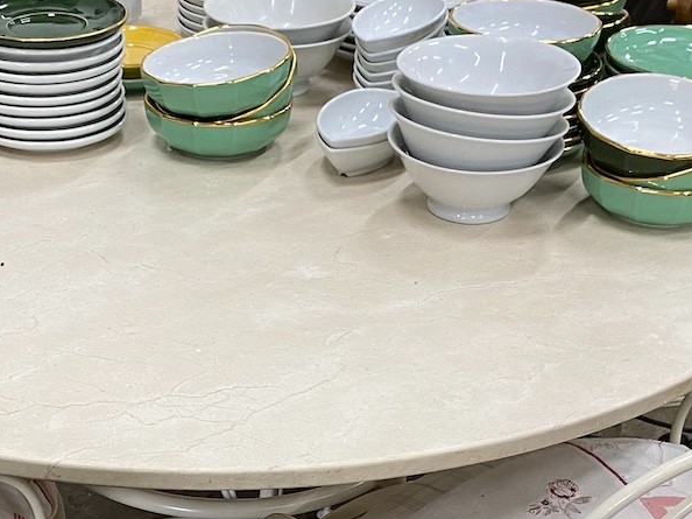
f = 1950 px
Find the real distance, not the image one, between the green plate with gold rim at (47, 16) and the white porcelain bowl at (489, 72). Tell me briefly. -> My estimate is 0.45 meters.
Length of the white porcelain bowl at (489, 72) (longest side)? Tell me briefly. -> Around 0.17 meters long.
Estimate how far from the lens the white porcelain bowl at (489, 72) is. Tell me briefly. -> Approximately 1.84 meters.
